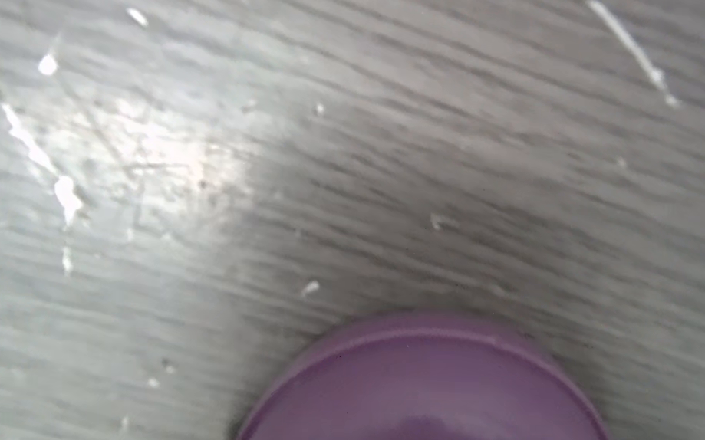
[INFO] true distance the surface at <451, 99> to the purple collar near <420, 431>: 0.044 m
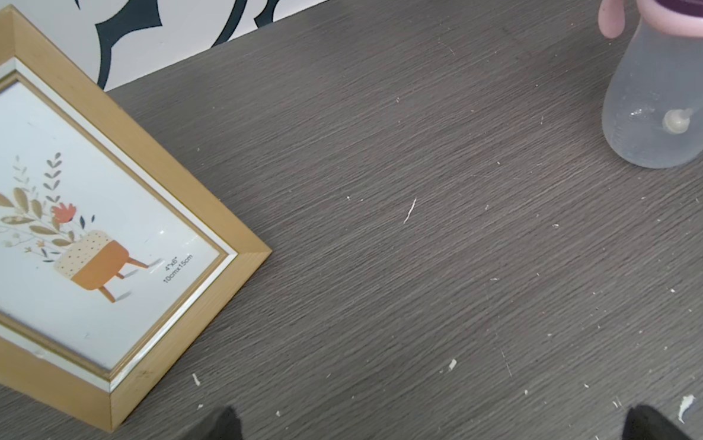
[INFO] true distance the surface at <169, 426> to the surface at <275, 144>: 0.229 m
